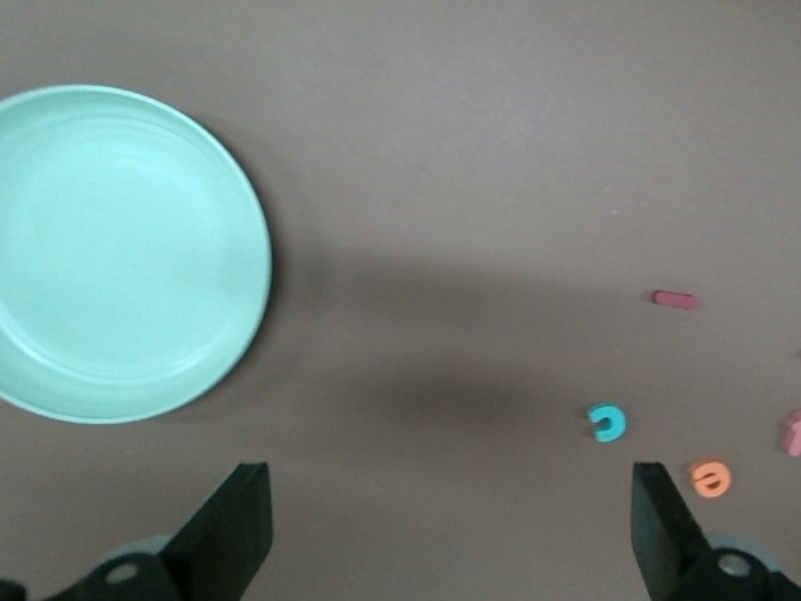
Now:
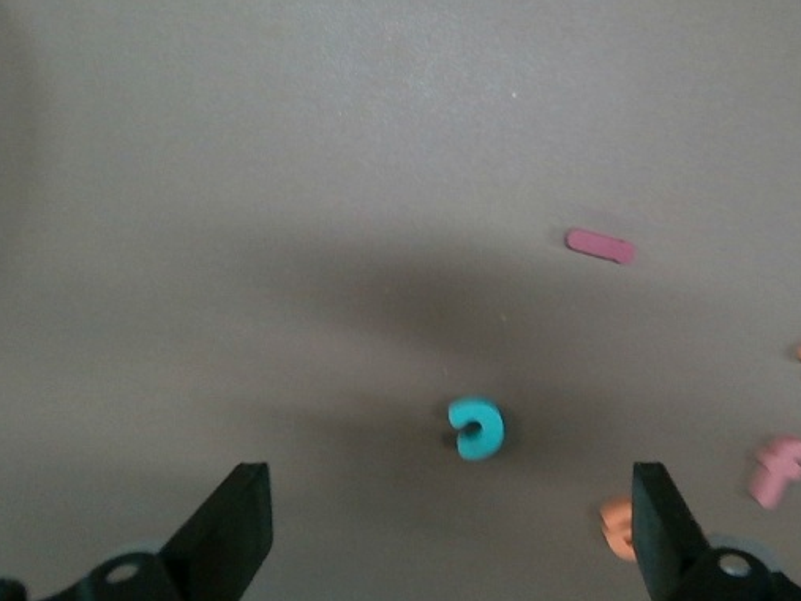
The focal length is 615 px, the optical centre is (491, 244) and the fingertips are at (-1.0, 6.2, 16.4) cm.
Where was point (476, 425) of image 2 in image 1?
[607, 420]
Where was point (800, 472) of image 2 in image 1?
out of view
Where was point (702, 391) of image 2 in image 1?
[746, 385]
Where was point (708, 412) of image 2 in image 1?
[751, 398]
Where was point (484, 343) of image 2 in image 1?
[608, 368]
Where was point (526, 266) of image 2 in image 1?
[630, 316]
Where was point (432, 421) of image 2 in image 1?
[578, 419]
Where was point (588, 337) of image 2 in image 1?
[672, 357]
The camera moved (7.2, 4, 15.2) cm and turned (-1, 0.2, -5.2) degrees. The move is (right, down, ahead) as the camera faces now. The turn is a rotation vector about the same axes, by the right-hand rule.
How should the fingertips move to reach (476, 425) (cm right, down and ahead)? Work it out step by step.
Same point in image 1: (607, 420)
Lens distortion: small
Corrected for the turn = (607, 420) rotated by (1, -0.2, 5.2) degrees = (588, 418)
Shift in x = 588 − 476 = 112 px
Pixels from centre = 588 − 491 = 97 px
Depth = (focal length × move right − pixels from centre × move ahead) / shift = (615 × 7.2 − 97 × 15.2) / 112 = (4428 − 1474.4) / 112 = 2953.6 / 112 = 26.4 cm
Right of the camera = (x − centre x) × depth / focal length = (476 − 491) × 26.4 / 615 = -0.6 cm
Down from the camera = (y − centre y) × depth / focal length = (425 − 244) × 26.4 / 615 = 7.8 cm
Offset = (right, down, depth) − fingertips = (-0.6, 7.8, 26.4) − (-1.0, 6.2, 16.4) = (0.4, 1.6, 10.0) cm
Between the fingers? no
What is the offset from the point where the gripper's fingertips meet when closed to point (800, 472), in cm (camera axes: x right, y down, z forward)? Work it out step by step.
Same point in image 1: out of view, so can't triangulate
Depth ≈ 27.1 cm
Right of the camera ≈ 13.8 cm
Down from the camera ≈ 10.2 cm
Offset = (right, down, depth) − fingertips = (13.8, 10.2, 27.1) − (-1.0, 6.2, 16.4) = (14.8, 4.0, 10.7) cm
Between the fingers? no
